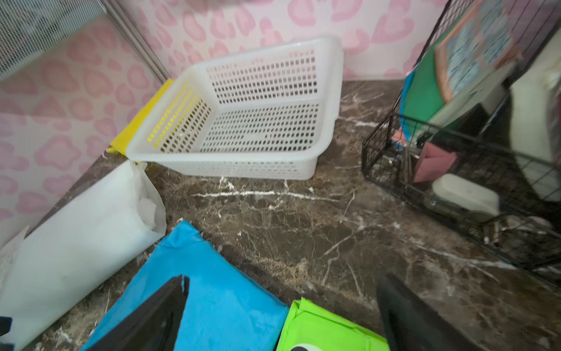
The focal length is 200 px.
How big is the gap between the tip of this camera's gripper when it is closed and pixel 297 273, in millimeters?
183

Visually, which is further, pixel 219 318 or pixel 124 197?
pixel 124 197

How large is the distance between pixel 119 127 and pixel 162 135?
40.1 centimetres

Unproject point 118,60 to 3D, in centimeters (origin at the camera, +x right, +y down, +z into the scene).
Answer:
(-50.0, -33.7, 61.5)

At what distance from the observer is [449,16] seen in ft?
0.816

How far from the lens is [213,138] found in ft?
1.506

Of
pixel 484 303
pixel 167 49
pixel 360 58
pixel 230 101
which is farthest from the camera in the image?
pixel 167 49

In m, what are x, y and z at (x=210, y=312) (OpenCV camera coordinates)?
(-0.088, 0.165, 0.255)

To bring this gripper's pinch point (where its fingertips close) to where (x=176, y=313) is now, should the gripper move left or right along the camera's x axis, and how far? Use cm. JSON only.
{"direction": "left", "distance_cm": 4.5}

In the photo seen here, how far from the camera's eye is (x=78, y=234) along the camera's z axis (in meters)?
0.319

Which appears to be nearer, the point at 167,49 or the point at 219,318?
the point at 219,318

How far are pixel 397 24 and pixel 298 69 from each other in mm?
195

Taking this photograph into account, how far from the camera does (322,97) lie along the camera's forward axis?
1.323 feet

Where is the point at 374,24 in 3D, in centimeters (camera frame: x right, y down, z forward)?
(18.6, -27.2, 37.8)

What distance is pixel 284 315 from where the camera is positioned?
223 mm

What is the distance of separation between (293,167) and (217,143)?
0.236 metres

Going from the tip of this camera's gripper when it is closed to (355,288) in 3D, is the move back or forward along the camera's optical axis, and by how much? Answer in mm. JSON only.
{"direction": "forward", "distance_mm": 139}

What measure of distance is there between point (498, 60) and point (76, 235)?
2.299 feet

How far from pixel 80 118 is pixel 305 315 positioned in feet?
2.476

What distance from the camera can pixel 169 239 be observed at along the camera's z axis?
0.331 meters

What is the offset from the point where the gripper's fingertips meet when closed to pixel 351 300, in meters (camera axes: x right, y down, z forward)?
(0.085, 0.085, 0.134)

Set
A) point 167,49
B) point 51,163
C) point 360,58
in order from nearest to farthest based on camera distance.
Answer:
1. point 360,58
2. point 51,163
3. point 167,49

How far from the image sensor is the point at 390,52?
15.81 inches

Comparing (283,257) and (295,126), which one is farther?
(295,126)

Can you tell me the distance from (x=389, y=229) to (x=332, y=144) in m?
0.160

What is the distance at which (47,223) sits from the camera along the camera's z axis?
1.307 feet

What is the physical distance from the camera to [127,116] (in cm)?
66.3
